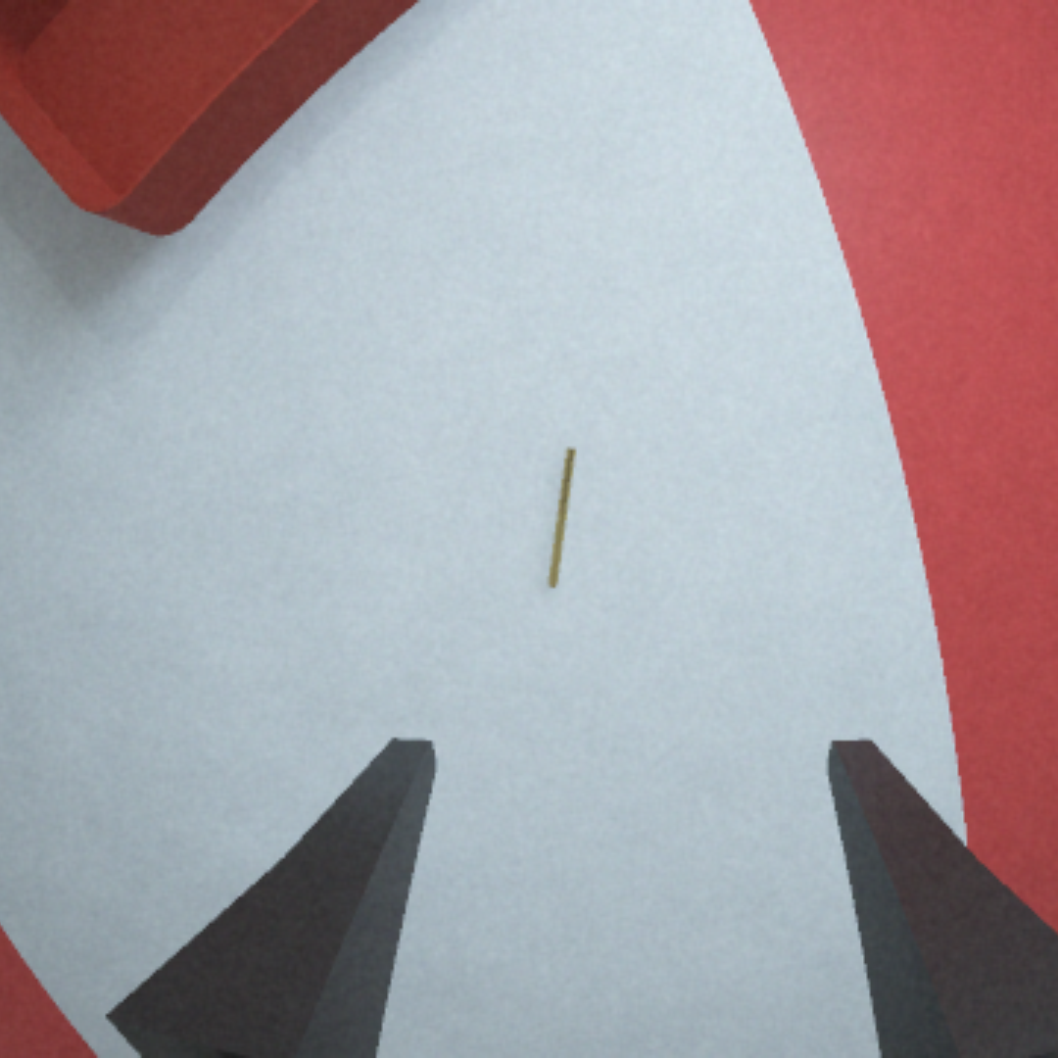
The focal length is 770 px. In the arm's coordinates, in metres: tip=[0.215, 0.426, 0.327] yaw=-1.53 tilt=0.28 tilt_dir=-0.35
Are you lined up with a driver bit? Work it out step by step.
Driver bit: pixel (562, 518)
Going straight down, the gripper lands at: (572, 499)
Gap right in the picture ≈ -0.005 m
Gap up in the picture ≈ -0.010 m
Picture right, in the arm's axes = (cos(yaw), sin(yaw)) = (cos(-1.53), sin(-1.53)) = (0.041, -0.999)
Picture up, in the arm's axes = (-sin(yaw), cos(yaw)) = (0.999, 0.041)
Move = gap right × picture right + gap up × picture up = -0.005 × (0.041, -0.999) + (-0.010) × (0.999, 0.041) = (-0.010, 0.005) m
Goal = tip + move = (0.215, 0.426) + (-0.010, 0.005) = (0.205, 0.431) m
Distance to move = √((-0.010)² + 0.005²) = 0.011 m
Lined up (within 0.02 m)? 0.011 < 0.02, so yes
